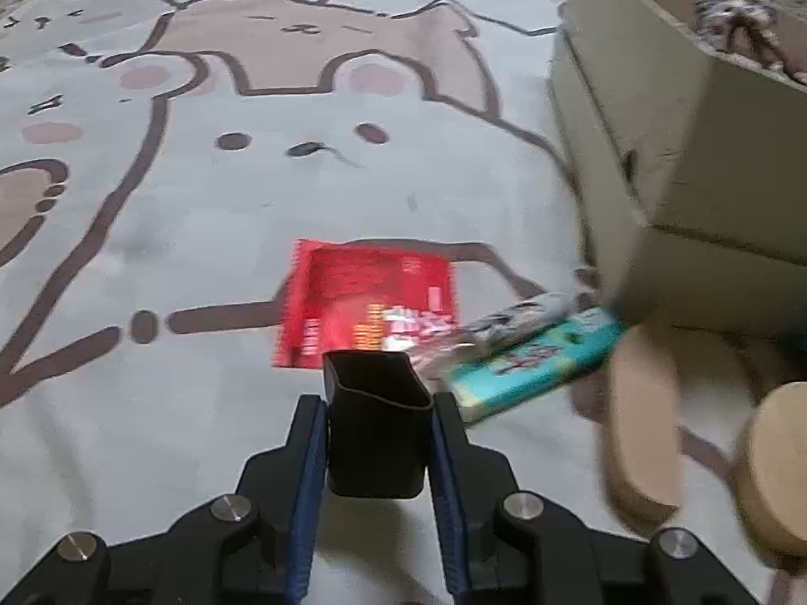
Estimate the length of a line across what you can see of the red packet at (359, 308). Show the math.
Physical size ~ 6.6 cm
Edges: (283, 303), (457, 315)
Size in the image = sqrt((457 - 283)**2 + (315 - 303)**2) = 174 px
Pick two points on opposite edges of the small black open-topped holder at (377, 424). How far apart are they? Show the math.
Physical size ~ 3.8 cm
Edges: (376, 351), (381, 499)
Size in the image = sqrt((381 - 376)**2 + (499 - 351)**2) = 148 px
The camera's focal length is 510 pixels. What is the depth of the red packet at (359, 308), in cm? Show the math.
Depth = focal length * physical size / size in the image = 510 * 6.6 / 174 = 19.3 cm
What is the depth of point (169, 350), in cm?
17.0
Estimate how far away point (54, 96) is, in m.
0.307
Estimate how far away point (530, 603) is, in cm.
6.1
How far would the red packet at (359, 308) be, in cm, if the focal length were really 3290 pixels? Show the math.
Depth = focal length * physical size / size in the image = 3290 * 6.6 / 174 = 124.8 cm
